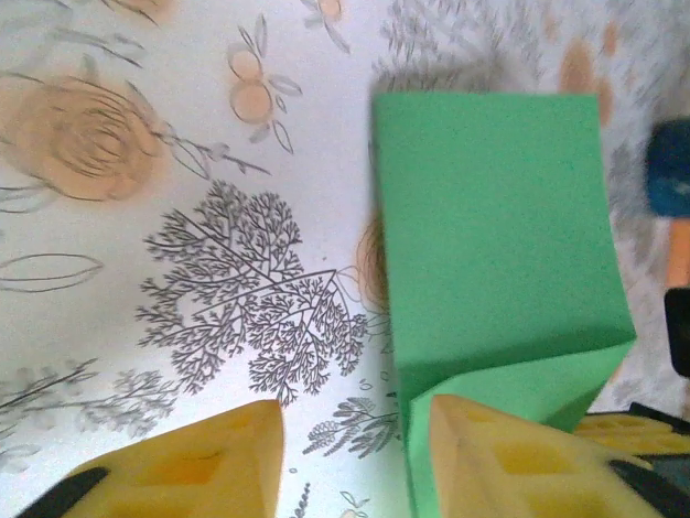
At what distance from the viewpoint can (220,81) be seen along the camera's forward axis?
0.114m

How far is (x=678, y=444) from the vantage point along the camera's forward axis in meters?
0.153

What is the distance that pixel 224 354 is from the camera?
0.409 feet

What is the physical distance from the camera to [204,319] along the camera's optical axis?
12.0 cm

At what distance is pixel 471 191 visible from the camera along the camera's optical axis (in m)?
0.155

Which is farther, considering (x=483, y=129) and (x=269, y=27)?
(x=483, y=129)

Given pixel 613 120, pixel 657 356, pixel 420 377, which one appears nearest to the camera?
pixel 420 377

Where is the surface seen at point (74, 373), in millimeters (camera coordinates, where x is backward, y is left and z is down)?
(-101, 64, 27)

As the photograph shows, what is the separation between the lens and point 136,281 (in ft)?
0.351

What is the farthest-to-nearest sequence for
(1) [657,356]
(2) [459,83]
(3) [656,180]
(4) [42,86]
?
(1) [657,356], (3) [656,180], (2) [459,83], (4) [42,86]

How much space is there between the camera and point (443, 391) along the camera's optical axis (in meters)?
0.148

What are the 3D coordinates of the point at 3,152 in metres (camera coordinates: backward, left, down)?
(-0.088, 0.070, -0.022)

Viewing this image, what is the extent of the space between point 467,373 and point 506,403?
0.068ft

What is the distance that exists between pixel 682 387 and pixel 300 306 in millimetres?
635

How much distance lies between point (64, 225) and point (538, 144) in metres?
0.155

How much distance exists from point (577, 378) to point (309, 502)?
109 mm

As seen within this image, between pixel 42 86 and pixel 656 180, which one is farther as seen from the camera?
pixel 656 180

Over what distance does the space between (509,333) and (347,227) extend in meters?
0.071

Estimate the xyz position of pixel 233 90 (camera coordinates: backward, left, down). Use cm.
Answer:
(-11.7, 3.0, -4.6)

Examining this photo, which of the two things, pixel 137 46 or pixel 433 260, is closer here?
pixel 137 46

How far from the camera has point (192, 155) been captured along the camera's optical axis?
0.112 meters

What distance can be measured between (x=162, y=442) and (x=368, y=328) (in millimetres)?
98

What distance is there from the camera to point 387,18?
149 mm
